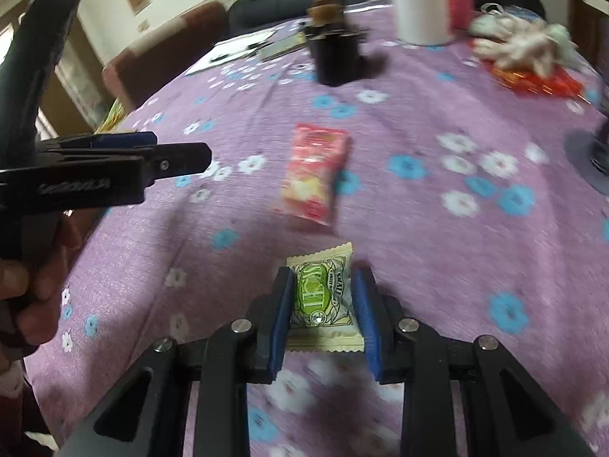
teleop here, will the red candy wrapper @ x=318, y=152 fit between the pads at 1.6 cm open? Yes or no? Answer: No
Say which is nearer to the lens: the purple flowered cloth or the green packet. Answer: The green packet
